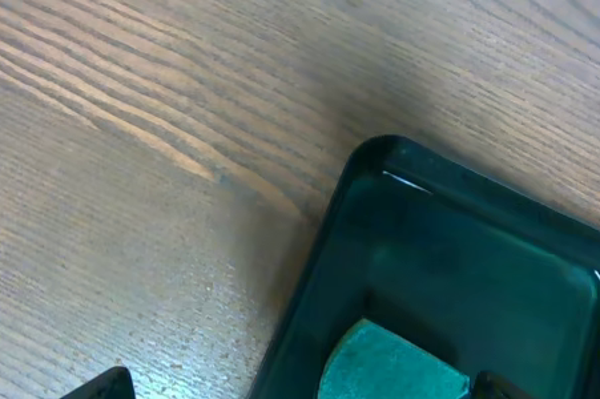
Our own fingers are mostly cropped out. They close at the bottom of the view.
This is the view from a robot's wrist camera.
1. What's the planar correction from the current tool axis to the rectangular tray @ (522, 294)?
13.4 centimeters to the right / 7.3 centimeters down
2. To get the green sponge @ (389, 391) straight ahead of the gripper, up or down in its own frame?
down
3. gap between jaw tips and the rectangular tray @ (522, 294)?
21.4 centimeters
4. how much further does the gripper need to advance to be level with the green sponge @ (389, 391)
8.9 centimeters
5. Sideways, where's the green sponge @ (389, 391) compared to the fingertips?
4.4 centimeters to the right
